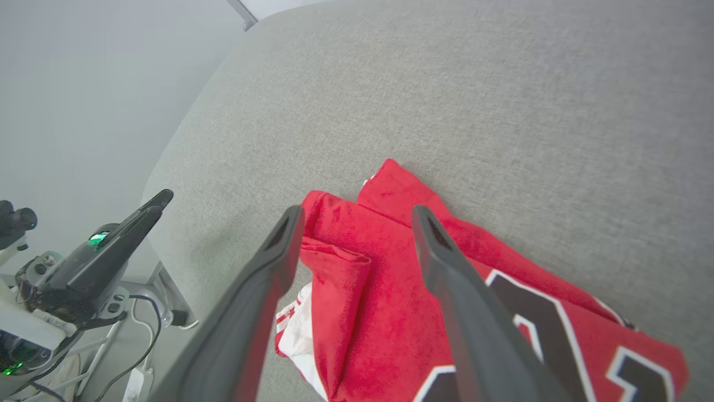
**Question:** What's the camera's distance to point column 544, row 41? A rough figure will do. Reply in plain English.
**Answer:** The distance between the lens and point column 544, row 41 is 23 cm.

**Question:** How distant is point column 486, row 207 from point column 561, row 293? A rough figure will do. Reply in plain English.
**Answer:** The estimated distance from point column 486, row 207 to point column 561, row 293 is 7 cm.

**Question:** From where this photo was taken, how far away is point column 394, row 134? A rough figure will do. Reply in plain English.
**Answer:** Relative to the camera, point column 394, row 134 sits at a depth of 26 cm.

**Question:** please estimate depth for point column 561, row 293
A rough figure will do. Reply in plain English.
**Answer:** From where the picture was taken, point column 561, row 293 is about 14 cm away.

**Question:** Distance of point column 420, row 165 from the lens? A rough figure will do. Reply in plain English.
**Answer:** The image puts point column 420, row 165 at a depth of 23 cm.

**Question:** Answer this for the image: point column 524, row 361 closer to the camera than point column 486, row 207?
**Answer:** yes

**Question:** Please report the distance between the lens and point column 588, row 347. A rough figure will do. Reply in plain English.
**Answer:** In camera coordinates, point column 588, row 347 has a depth of 11 cm.

